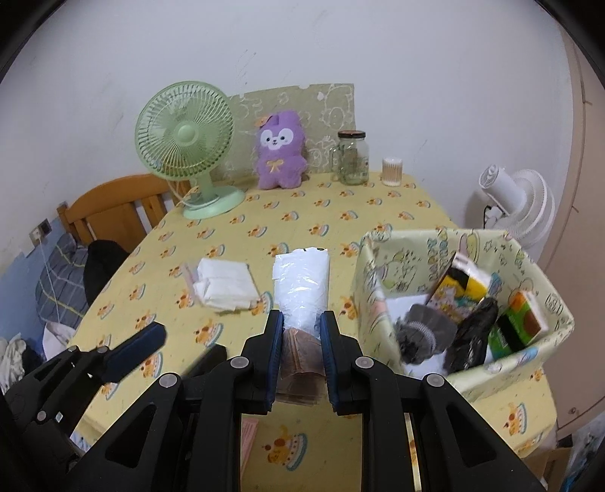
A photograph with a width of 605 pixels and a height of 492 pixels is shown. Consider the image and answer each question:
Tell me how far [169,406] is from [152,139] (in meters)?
0.479

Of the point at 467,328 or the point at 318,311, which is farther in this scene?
the point at 467,328

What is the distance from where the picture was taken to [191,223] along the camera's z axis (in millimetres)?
509

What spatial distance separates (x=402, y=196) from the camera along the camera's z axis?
0.508 metres

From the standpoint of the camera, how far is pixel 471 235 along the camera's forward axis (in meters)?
0.205

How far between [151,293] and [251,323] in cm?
19.7

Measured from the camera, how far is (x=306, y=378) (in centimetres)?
10.1

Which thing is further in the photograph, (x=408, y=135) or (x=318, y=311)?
(x=408, y=135)

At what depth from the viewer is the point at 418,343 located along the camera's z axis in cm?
17.9

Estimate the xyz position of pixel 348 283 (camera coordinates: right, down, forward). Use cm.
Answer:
(6.3, 3.2, 30.6)

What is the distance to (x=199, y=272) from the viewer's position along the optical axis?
285 mm

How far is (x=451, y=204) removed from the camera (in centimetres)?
69.1

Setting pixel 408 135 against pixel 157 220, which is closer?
pixel 408 135

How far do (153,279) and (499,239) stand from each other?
525mm

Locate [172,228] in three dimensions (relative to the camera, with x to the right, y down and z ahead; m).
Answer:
(-0.311, -0.077, 0.503)

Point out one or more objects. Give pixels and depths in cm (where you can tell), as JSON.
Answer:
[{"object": "basket", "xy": [560, 303]}, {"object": "green fan", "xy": [185, 140], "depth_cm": 36.9}]

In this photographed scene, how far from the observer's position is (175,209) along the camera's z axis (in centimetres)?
59.8
